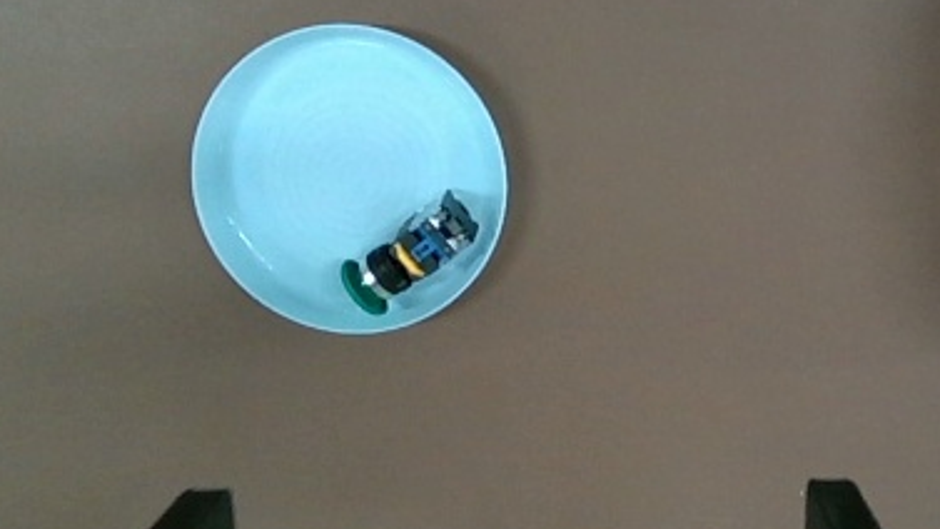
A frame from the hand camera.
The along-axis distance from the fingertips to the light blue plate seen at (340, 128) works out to forty-one centimetres.
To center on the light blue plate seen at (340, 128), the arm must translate left.
